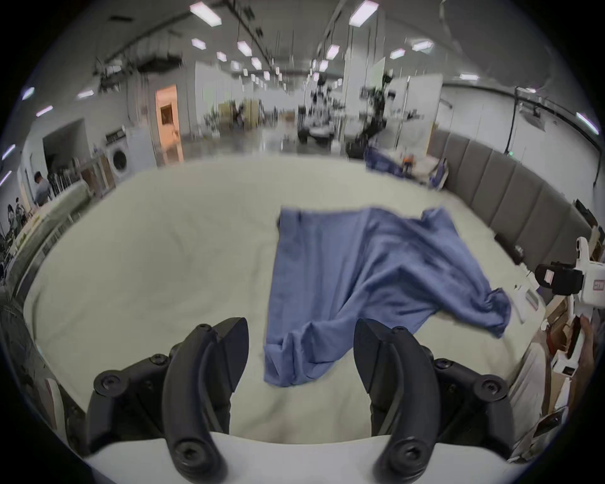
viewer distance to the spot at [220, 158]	87.6 centimeters
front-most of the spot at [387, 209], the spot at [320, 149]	the spot at [387, 209]
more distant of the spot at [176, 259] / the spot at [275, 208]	the spot at [275, 208]
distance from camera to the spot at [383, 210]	46.6 centimeters
